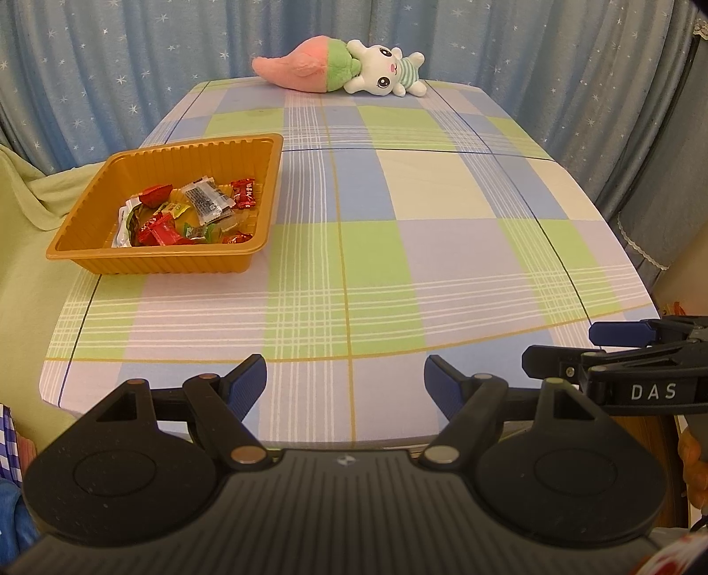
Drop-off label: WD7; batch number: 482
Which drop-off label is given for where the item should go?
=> The drop-off label is WD7.
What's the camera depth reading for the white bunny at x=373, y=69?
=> Approx. 601 mm.
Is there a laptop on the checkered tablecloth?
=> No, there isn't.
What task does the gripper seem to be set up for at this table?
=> Picking up or sorting small items
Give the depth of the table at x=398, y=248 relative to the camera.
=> Approx. 372 mm.
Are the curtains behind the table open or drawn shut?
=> Drawn shut
